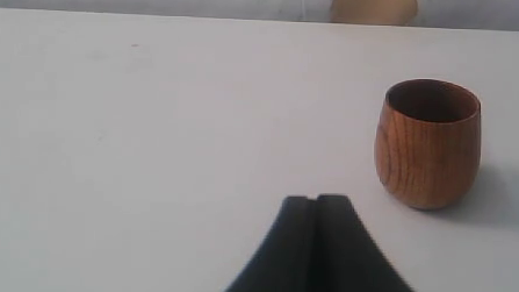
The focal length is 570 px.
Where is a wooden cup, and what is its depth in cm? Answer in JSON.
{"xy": [427, 140], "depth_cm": 38.1}
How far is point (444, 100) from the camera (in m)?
0.436
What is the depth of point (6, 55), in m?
0.640
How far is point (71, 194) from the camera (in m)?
0.426
